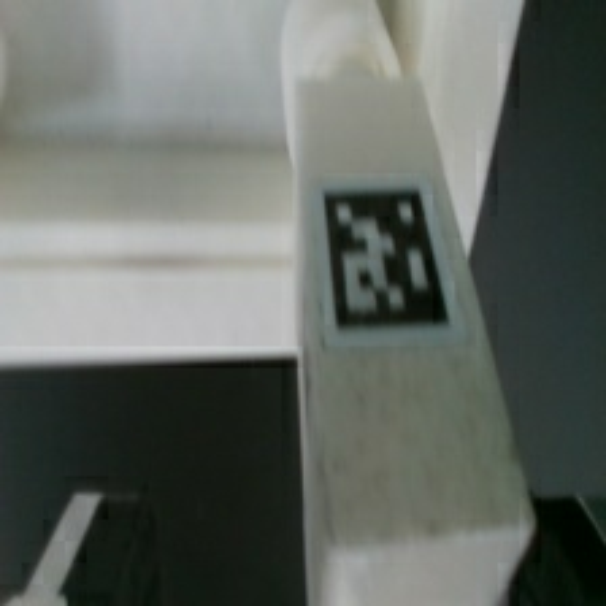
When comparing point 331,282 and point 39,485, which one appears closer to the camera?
point 331,282

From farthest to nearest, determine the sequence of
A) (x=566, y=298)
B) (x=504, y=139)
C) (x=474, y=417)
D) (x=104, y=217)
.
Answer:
(x=566, y=298) → (x=504, y=139) → (x=104, y=217) → (x=474, y=417)

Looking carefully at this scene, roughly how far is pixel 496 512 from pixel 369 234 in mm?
35

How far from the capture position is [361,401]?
0.067m

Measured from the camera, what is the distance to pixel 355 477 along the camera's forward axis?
0.062 m

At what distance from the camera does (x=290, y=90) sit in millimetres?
116

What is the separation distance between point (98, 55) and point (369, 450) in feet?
0.368

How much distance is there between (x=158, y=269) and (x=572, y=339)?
0.186 meters

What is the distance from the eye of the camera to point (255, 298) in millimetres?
138

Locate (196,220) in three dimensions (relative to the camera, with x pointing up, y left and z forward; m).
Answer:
(0.013, 0.033, 0.129)

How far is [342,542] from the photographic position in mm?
58

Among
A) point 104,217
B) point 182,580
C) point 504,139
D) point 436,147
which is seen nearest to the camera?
point 436,147

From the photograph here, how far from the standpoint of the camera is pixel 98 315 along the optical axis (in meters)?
0.133

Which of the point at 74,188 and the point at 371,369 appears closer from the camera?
the point at 371,369

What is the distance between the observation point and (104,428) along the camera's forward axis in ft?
0.619

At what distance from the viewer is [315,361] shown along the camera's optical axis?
0.227 ft

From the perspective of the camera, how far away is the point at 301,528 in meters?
0.231

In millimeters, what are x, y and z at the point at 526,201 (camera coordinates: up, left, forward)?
(22, -87, 171)

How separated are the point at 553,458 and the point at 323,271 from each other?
0.213 metres

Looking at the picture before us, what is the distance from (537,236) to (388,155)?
11.8 cm

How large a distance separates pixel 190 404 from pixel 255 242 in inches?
3.05

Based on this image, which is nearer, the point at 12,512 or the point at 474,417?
the point at 474,417

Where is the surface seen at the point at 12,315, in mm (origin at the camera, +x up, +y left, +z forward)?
(-3, 89, 129)
